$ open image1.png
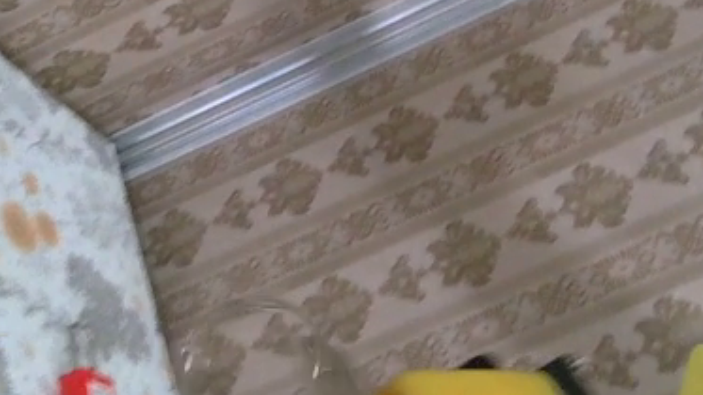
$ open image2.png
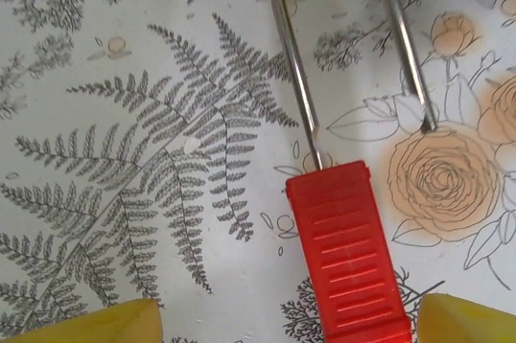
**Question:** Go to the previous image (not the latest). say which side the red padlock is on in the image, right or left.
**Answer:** Left

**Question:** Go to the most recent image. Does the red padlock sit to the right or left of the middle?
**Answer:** Right

